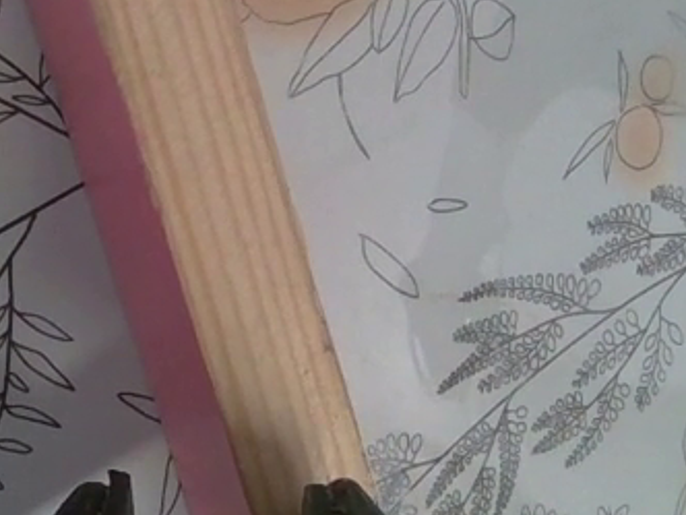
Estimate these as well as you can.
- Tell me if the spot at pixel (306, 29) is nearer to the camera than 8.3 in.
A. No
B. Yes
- B
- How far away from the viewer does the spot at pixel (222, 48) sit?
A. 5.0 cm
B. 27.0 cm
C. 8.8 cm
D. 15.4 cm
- C
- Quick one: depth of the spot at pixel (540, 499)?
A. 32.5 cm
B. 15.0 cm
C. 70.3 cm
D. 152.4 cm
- B
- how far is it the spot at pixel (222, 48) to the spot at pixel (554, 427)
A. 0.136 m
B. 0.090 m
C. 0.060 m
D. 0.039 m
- B
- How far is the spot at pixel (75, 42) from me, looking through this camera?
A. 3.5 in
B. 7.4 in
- A
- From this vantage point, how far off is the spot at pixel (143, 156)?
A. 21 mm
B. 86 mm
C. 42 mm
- B
